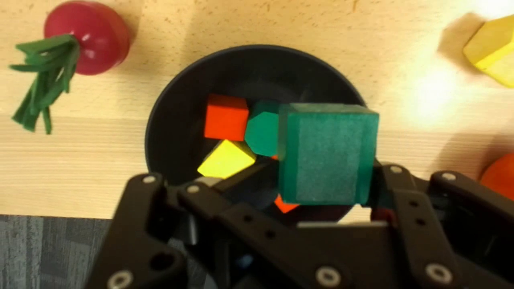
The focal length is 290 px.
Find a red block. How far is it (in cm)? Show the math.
Position in the image: (227, 108)
Edges: (224, 139), (229, 96)
Apparent span = sqrt((229 - 224)**2 + (139 - 96)**2) = 43 px
Physical span ~ 3.7 cm
Distance from the camera = focal length * physical span / apparent span = 290 * 3.7 / 43 = 25.0 cm
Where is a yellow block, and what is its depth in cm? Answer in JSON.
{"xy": [231, 157], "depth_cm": 24.7}
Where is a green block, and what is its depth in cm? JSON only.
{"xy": [327, 131], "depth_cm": 12.5}
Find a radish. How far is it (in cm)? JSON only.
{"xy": [84, 45], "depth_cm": 19.5}
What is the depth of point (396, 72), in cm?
25.1
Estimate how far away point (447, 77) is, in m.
0.25
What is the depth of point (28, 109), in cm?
15.6
